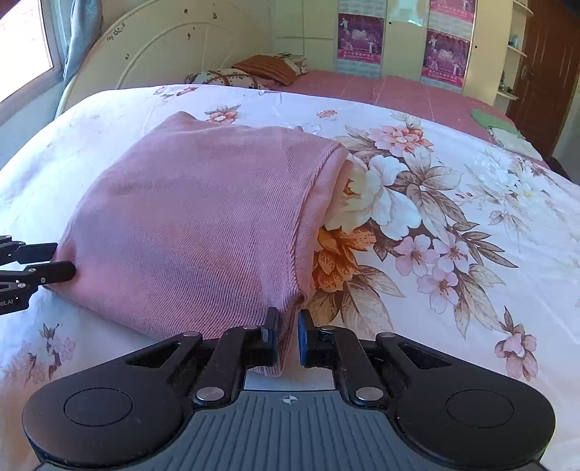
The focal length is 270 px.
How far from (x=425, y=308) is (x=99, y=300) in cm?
24.6

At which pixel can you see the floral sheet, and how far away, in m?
(453,217), 0.236 m

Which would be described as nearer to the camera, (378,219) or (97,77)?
(378,219)

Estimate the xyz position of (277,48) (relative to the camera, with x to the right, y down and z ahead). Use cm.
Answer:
(-12.9, -188.9, 201.0)

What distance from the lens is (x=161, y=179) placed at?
222 millimetres

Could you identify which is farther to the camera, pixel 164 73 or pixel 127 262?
pixel 164 73

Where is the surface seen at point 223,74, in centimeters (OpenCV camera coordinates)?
(-35.0, -91.6, 115.2)

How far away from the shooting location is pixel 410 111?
105.3cm

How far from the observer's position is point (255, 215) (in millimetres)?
193

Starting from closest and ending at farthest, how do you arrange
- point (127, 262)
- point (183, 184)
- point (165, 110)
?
point (127, 262), point (183, 184), point (165, 110)

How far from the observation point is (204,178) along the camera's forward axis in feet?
0.731

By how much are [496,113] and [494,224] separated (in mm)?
1751

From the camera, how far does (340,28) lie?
1.709 m

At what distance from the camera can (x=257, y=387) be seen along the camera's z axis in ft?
0.490

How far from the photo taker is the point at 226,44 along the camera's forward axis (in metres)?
1.369

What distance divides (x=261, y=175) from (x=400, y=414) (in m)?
0.208

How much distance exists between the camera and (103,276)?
17.7 cm

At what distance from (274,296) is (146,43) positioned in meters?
1.369
